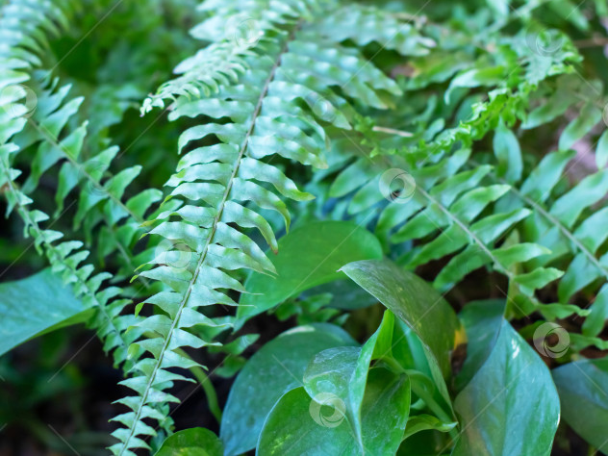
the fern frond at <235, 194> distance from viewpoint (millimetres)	421
